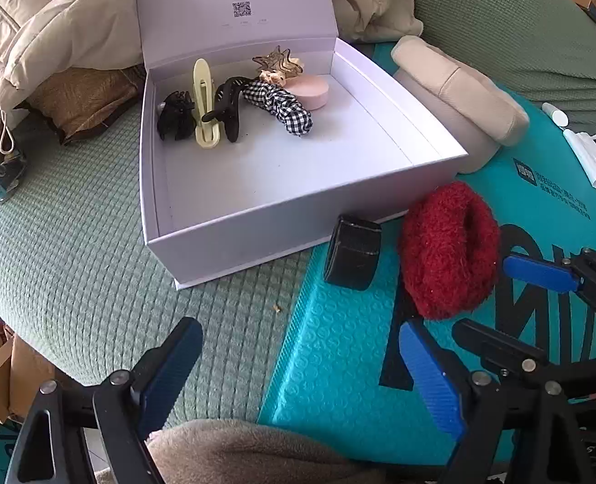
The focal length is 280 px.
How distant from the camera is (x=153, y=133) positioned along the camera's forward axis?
0.664ft

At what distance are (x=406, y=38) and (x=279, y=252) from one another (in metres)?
0.304

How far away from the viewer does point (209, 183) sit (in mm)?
219

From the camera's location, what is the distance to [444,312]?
0.152 meters

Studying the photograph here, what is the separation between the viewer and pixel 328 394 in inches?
5.95

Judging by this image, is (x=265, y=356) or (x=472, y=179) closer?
(x=265, y=356)

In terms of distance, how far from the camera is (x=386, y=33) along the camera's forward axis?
380mm

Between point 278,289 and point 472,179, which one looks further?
point 472,179

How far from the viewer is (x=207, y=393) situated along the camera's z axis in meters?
0.151

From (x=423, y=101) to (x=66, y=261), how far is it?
1.215 feet

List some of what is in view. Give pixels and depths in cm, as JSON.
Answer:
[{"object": "green quilted cover", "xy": [78, 237], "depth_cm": 18.8}]

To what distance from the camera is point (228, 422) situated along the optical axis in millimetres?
133

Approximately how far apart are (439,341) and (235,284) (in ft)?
0.486

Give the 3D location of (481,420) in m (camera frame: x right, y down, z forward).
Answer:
(0.048, 0.047, 0.051)

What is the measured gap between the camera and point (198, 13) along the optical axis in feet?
0.694

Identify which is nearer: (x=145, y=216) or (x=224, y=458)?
(x=224, y=458)

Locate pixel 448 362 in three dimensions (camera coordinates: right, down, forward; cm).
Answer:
(5.0, 4.1, 7.8)

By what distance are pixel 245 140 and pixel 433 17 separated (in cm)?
54.1
